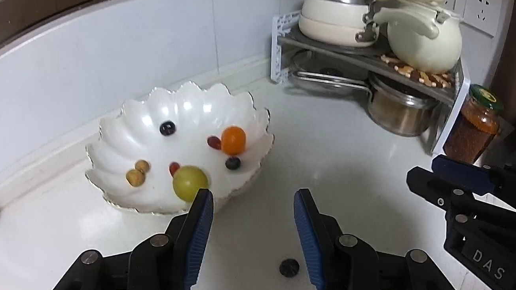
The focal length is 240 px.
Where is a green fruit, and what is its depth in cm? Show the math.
Position in the image: (188, 179)
Edge pixels: (175, 193), (202, 170)
Size in the image = sqrt((202 - 175)**2 + (193 - 170)**2) = 35 px
Actual size ~ 4.6 cm
Depth = focal length * actual size / size in the image = 240 * 4.6 / 35 = 31.5 cm
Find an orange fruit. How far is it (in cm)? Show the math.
Position in the image: (232, 138)
Edge pixels: (233, 126), (233, 155)
Size in the image = 155 - 126 = 29 px
Actual size ~ 4.5 cm
Depth = focal length * actual size / size in the image = 240 * 4.5 / 29 = 37.2 cm
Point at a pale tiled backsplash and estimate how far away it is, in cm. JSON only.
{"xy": [68, 72], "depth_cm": 31.1}
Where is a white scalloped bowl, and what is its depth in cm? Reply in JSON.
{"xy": [200, 113], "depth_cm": 44.7}
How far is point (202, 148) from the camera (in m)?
0.40
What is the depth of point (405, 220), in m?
0.29
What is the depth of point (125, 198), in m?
0.30
